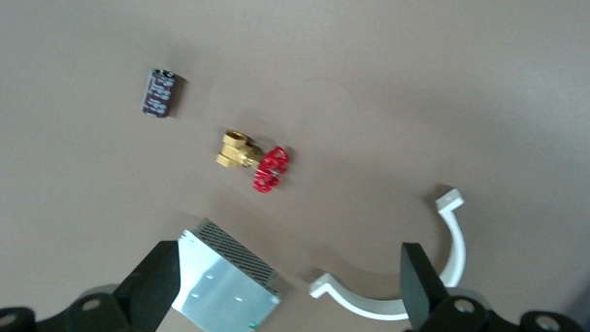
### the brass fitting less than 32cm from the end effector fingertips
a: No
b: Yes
b

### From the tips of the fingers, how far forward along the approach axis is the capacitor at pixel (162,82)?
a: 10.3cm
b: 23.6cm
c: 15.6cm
b

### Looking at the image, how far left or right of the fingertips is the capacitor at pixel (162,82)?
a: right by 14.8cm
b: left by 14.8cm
b

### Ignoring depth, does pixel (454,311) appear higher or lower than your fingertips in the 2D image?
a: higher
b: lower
b

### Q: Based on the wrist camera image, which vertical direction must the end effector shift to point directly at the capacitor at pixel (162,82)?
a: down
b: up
b

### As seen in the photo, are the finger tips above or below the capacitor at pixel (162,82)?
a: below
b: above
a

